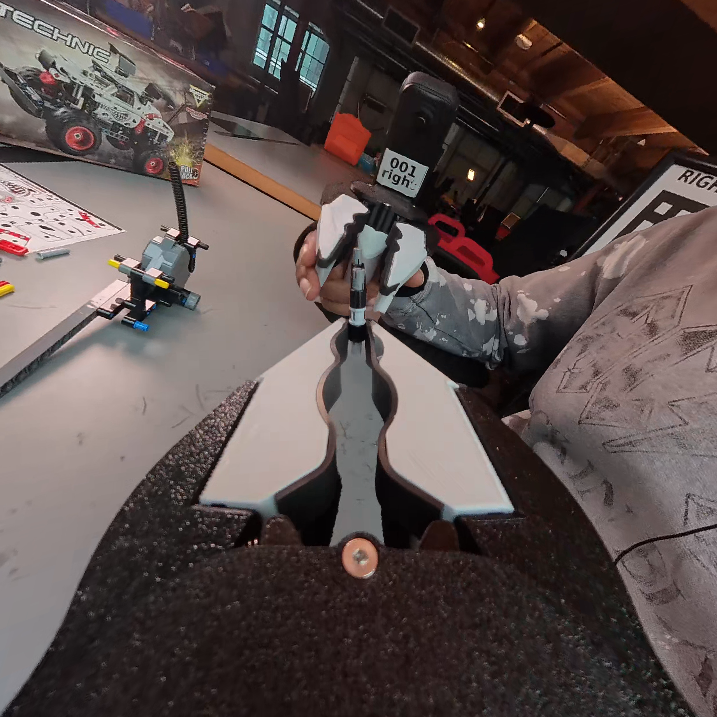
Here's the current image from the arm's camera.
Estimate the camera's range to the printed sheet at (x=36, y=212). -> 28.6 cm
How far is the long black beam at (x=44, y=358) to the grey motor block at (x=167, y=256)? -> 10.7 cm
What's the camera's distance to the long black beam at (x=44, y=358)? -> 18.3 cm
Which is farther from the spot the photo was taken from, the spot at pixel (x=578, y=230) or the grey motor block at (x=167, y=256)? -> the spot at pixel (x=578, y=230)
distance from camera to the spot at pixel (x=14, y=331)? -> 19.4 cm
